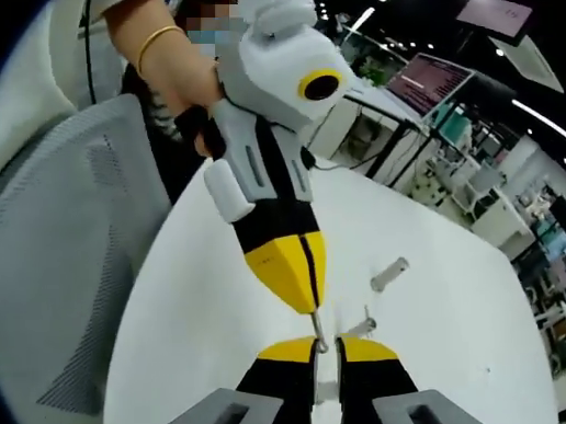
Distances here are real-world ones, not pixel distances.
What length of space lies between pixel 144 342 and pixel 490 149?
7074 millimetres

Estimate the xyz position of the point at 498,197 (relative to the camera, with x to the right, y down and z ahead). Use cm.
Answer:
(313.3, -31.8, 233.8)

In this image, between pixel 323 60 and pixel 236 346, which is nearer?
pixel 323 60

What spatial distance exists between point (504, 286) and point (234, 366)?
824mm

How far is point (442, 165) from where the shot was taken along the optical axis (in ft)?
7.769

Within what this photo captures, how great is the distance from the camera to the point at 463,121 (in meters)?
1.313

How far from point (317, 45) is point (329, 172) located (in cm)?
41.1

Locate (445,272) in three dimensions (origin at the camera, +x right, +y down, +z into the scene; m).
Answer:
(0.348, 0.126, 0.400)

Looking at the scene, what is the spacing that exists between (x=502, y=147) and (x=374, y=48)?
4.190 meters

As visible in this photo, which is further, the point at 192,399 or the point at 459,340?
the point at 459,340

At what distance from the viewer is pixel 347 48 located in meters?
4.042

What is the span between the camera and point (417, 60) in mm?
619

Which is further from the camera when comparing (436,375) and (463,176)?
(463,176)

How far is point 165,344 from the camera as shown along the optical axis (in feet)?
0.574

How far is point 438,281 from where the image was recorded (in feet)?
1.216

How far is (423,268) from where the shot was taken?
0.381m

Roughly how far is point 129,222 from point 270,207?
21.4 cm

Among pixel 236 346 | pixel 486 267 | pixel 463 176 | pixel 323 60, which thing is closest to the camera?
pixel 323 60

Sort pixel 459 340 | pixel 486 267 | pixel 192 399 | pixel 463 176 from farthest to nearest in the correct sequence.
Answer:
pixel 463 176, pixel 486 267, pixel 459 340, pixel 192 399

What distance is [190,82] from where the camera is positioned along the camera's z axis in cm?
13.2

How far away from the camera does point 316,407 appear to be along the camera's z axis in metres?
0.169

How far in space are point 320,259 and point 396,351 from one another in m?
0.219

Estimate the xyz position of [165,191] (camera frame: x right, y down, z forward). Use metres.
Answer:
(-0.162, -0.031, 0.289)
